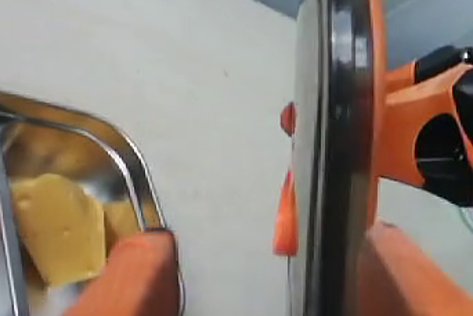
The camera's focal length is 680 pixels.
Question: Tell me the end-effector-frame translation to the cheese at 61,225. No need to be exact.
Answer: Move the gripper 110 mm to the left, 122 mm down and 219 mm forward.

